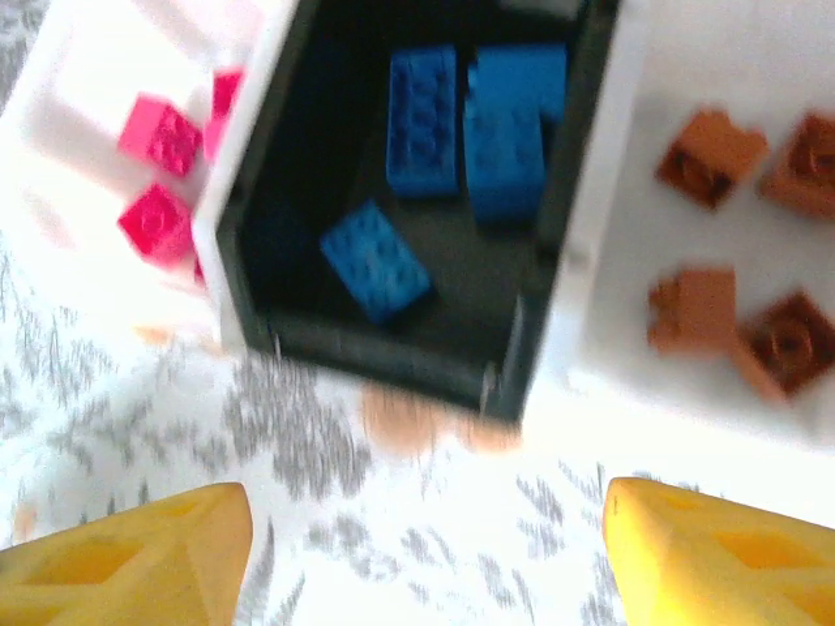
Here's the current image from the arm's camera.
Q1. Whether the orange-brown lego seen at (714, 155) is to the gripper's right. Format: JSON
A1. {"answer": true}

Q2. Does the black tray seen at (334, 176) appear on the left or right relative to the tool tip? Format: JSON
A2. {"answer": "left"}

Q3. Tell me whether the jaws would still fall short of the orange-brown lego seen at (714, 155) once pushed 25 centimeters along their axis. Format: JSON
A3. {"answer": false}

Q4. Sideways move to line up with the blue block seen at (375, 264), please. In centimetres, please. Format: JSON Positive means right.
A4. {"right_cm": -2.1}

